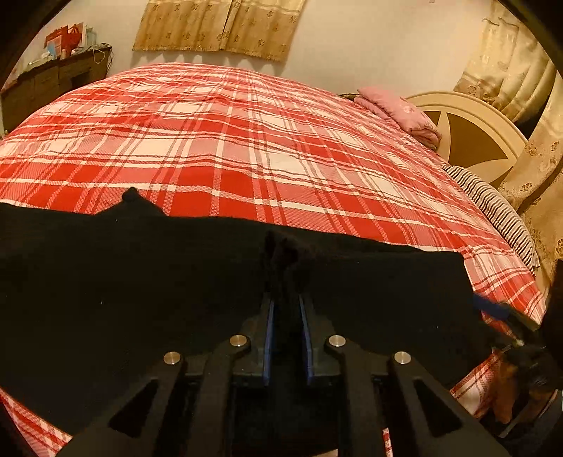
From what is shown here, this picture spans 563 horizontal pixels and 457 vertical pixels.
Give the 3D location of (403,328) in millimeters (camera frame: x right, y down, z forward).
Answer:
(91, 65, 136)

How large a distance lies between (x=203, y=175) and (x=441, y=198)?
506 mm

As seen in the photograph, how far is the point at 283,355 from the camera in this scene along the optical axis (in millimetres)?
96

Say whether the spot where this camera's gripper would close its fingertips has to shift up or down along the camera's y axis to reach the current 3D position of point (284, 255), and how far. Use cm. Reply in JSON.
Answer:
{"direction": "up", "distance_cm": 2.7}

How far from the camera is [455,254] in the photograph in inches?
7.91

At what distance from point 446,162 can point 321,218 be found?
1.160 m

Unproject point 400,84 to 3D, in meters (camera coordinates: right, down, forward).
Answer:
(1.060, -1.439, 1.354)

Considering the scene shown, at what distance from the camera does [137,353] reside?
0.081 metres

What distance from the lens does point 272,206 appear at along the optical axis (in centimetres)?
18.5

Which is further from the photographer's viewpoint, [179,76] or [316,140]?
[179,76]

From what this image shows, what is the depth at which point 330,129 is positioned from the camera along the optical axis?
0.408 meters

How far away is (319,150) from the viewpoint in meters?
0.303

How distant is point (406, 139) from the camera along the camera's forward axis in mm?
776

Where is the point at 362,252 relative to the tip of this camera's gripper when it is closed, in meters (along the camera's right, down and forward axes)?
(0.062, -0.027, 0.030)

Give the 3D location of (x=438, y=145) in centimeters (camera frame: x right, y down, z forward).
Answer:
(101.5, -63.5, 104.2)

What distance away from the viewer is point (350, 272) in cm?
14.5

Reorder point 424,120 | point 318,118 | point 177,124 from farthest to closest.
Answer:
point 424,120
point 318,118
point 177,124

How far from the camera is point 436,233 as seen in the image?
25.6cm

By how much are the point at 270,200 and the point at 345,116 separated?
1.992 feet

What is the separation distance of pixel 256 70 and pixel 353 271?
2195mm

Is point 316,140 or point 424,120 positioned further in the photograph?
point 424,120

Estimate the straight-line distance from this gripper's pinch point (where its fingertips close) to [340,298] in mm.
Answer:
37

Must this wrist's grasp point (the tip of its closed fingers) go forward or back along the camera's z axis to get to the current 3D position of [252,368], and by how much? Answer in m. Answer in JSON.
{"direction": "back", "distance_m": 0.069}

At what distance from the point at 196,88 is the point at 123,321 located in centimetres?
53.1

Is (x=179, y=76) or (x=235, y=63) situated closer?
(x=179, y=76)

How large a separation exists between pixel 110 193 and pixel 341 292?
0.195 meters

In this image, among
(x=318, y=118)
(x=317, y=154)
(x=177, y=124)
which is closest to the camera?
(x=177, y=124)
